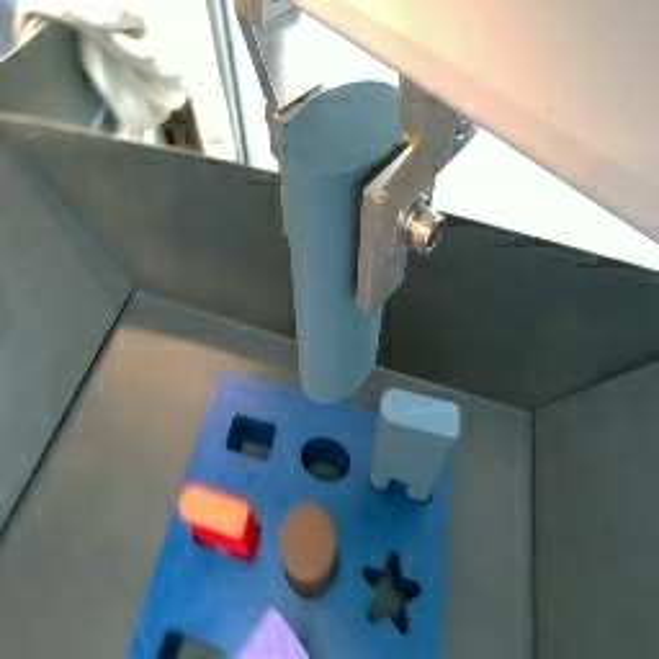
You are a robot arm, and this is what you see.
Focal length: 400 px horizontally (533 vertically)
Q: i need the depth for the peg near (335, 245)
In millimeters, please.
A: 133
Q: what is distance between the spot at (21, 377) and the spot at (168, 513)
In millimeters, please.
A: 192
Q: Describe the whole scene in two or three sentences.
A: A metal gripper holds a blue-grey cylinder above a blue board with shaped holes, which lies in a grey bin. Several coloured pieces, including red, brown, purple and pale blue ones, sit on or in the board, while some holes are empty. Beyond the bin there is a bright background with a pale cloth-like item at the upper left.
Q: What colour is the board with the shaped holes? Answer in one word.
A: Blue
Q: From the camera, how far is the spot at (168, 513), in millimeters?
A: 393
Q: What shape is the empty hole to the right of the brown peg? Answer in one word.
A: Star
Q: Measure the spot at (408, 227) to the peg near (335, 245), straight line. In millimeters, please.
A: 28
